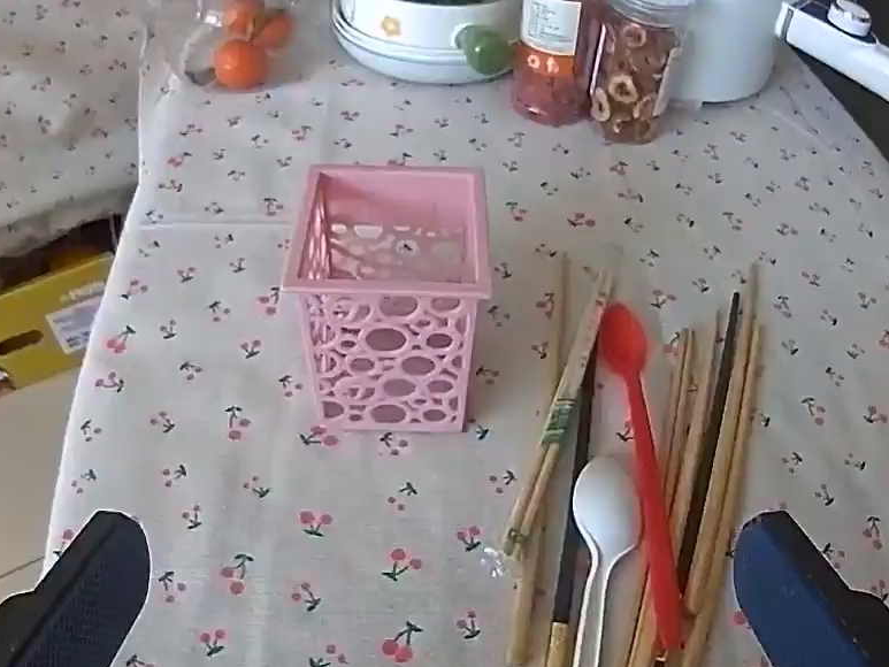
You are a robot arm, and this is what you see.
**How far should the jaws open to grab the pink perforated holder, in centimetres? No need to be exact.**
7

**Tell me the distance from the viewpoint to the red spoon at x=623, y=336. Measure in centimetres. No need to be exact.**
37

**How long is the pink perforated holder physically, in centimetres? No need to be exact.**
12

